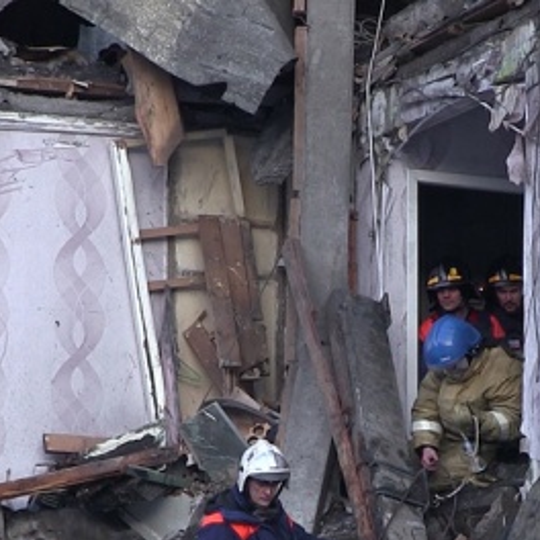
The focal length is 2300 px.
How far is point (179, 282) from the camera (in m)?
15.484
